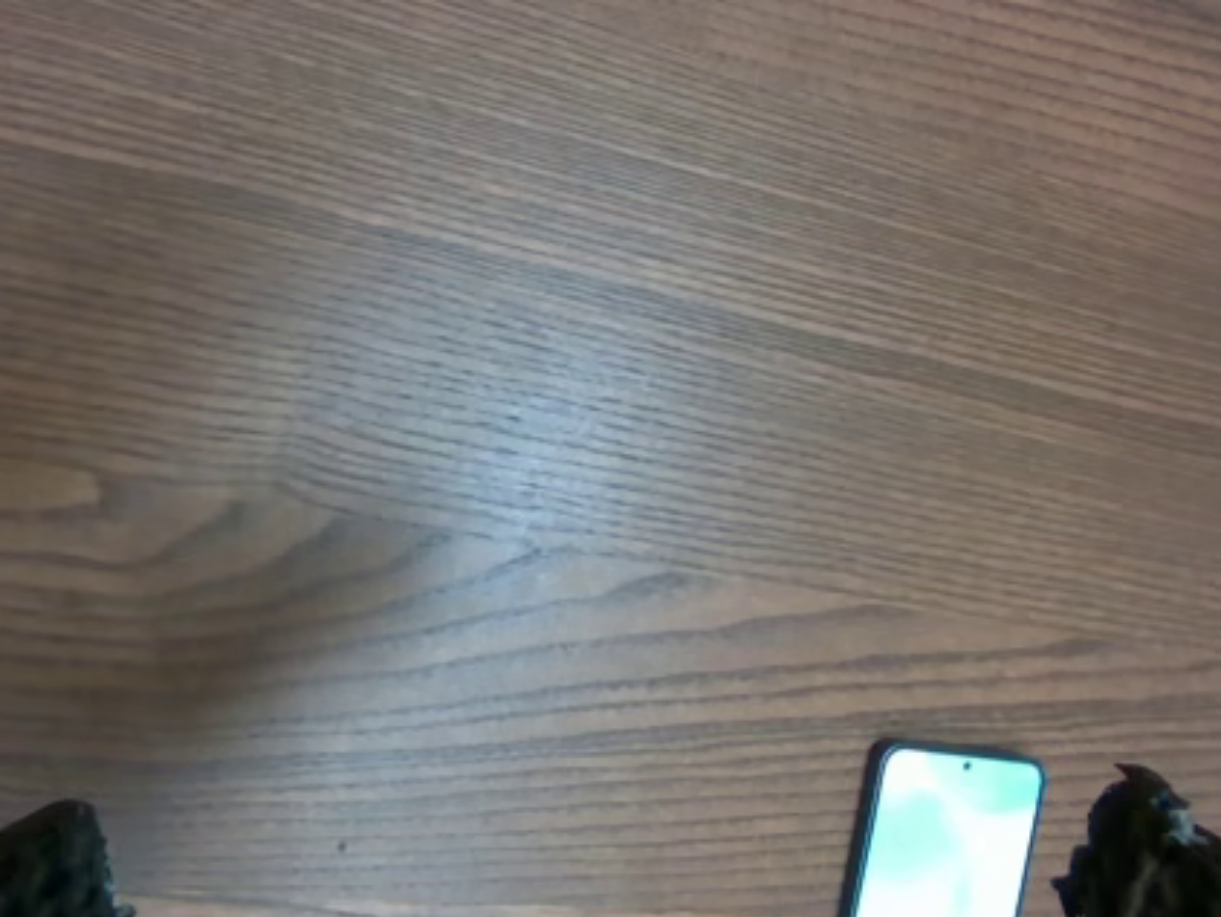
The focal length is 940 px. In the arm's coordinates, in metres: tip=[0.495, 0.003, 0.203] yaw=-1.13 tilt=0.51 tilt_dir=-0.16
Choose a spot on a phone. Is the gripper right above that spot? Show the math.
Phone: at (950, 811)
Spot straight below the gripper: (363, 604)
Gap right in the picture ≈ 0.216 m
Gap up in the picture ≈ -0.083 m
Picture right, in the arm's axes = (cos(yaw), sin(yaw)) = (cos(-1.13), sin(-1.13)) = (0.427, -0.904)
Picture up, in the arm's axes = (-sin(yaw), cos(yaw)) = (0.904, 0.427)
Move = gap right · picture right + gap up · picture up = 0.216 · (0.427, -0.904) + (-0.083) · (0.904, 0.427) = (0.017, -0.231) m
Target = tip + move = (0.495, 0.003) + (0.017, -0.231) = (0.512, -0.228) m
Length of the move = √(0.017² + (-0.231)²) = 0.232 m
Lined up (within 0.02 m)? 0.232 ≥ 0.02, so no
